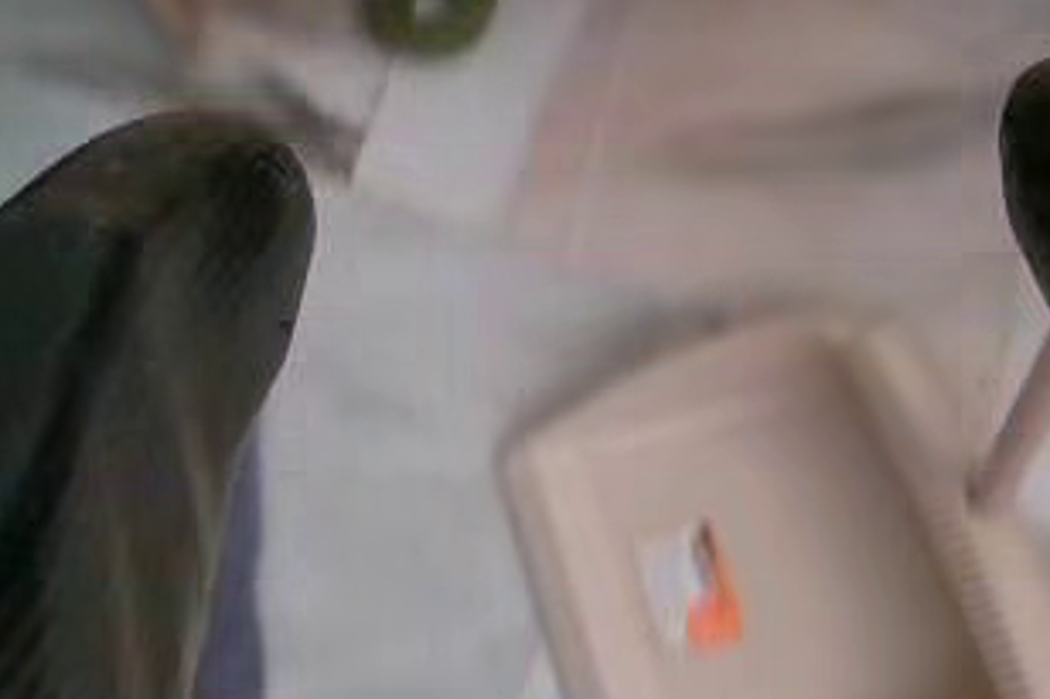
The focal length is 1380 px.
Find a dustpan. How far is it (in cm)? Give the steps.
Location: (782, 612)
Endpoints: (556, 670), (1027, 530)
Span in the image = √((1027 - 556)² + (670 - 530)²) = 491 px
True span ≈ 25.9 cm
Distance from the camera = focal length × true span / span in the image = 1380 × 25.9 / 491 = 72.8 cm
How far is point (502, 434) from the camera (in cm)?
82.8
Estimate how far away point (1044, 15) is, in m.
0.93
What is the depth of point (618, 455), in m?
0.80
